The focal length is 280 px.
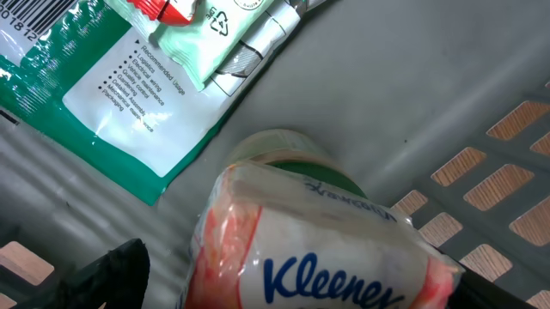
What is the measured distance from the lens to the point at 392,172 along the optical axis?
16.0 centimetres

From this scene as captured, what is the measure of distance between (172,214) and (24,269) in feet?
0.246

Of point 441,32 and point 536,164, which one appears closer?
point 536,164

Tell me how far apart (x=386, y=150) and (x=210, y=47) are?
0.108 meters

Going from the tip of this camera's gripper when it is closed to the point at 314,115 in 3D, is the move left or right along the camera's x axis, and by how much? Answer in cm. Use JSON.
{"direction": "right", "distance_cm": 2.2}

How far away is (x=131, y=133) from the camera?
5.57 inches

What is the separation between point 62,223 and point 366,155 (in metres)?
0.178

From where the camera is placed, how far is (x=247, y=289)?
0.052m

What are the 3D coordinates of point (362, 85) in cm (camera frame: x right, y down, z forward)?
(4.6, -3.7, 14.7)

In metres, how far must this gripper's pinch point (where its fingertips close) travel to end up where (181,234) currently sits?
0.096

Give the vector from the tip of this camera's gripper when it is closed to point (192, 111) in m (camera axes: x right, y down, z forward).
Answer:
(-0.041, -0.056, 0.044)

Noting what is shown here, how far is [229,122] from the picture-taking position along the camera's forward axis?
15.1cm

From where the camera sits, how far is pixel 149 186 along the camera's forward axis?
155 mm

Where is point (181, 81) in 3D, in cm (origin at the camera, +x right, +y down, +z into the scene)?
(-4.5, -3.6, 13.4)

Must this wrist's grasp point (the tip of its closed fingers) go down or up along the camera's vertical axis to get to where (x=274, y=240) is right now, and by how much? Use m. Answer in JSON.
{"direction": "up", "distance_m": 0.018}

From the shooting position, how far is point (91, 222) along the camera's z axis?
16.2cm

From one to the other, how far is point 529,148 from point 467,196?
0.034m

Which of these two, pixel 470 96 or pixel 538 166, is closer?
pixel 538 166

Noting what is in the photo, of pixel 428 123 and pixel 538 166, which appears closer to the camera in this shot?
pixel 538 166

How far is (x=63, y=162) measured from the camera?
6.00 inches

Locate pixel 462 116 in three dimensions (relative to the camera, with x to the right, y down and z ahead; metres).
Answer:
(0.103, -0.021, 0.153)

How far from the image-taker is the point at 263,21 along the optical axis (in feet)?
0.387

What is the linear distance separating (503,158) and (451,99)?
0.040 meters

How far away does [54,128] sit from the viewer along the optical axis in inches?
5.26

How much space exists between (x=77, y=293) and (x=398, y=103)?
0.155 meters
